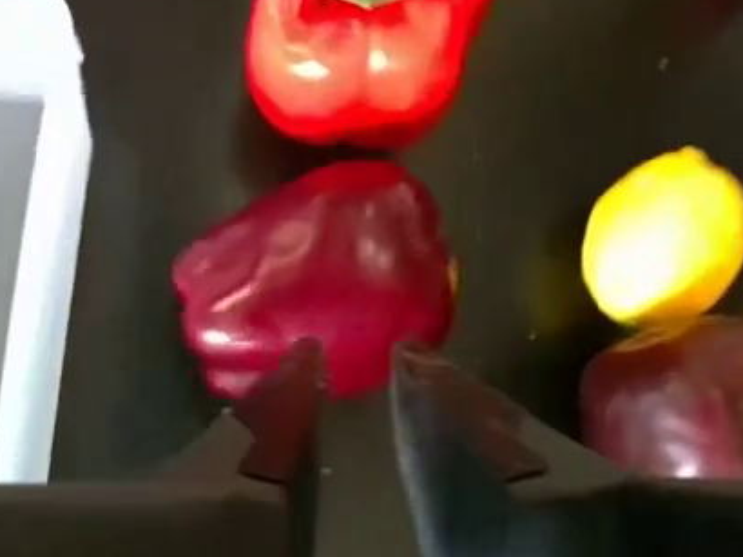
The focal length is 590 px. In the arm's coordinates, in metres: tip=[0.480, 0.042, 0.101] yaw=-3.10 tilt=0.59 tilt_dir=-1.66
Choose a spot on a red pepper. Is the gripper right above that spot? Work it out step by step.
Red pepper: pixel (363, 26)
Going straight down, the gripper lands at: (315, 387)
Error right in the picture ≈ 0.009 m
Error up in the picture ≈ 0.104 m
Picture right, in the arm's axes = (cos(yaw), sin(yaw)) = (cos(-3.10), sin(-3.10)) = (-0.999, -0.042)
Picture up, in the arm's axes = (-sin(yaw), cos(yaw)) = (0.042, -0.999)
Move = error right · picture right + error up · picture up = 0.009 · (-0.999, -0.042) + 0.104 · (0.042, -0.999) = (-0.005, -0.104) m
New position = tip + move = (0.480, 0.042) + (-0.005, -0.104) = (0.475, -0.062) m
Distance to move = √((-0.005)² + (-0.104)²) = 0.104 m
Lined up (within 0.02 m)? 0.104 ≥ 0.02, so no
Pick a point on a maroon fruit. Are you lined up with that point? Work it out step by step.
Maroon fruit: pixel (318, 289)
Going straight down, the gripper lands at: (315, 387)
Error right in the picture ≈ -0.004 m
Error up in the picture ≈ 0.025 m
Picture right, in the arm's axes = (cos(yaw), sin(yaw)) = (cos(-3.10), sin(-3.10)) = (-0.999, -0.042)
Picture up, in the arm's axes = (-sin(yaw), cos(yaw)) = (0.042, -0.999)
Move = error right · picture right + error up · picture up = -0.004 · (-0.999, -0.042) + 0.025 · (0.042, -0.999) = (0.005, -0.025) m
New position = tip + move = (0.480, 0.042) + (0.005, -0.025) = (0.485, 0.017) m
Distance to move = √(0.005² + (-0.025)²) = 0.025 m
Lined up (within 0.02 m)? 0.025 ≥ 0.02, so no
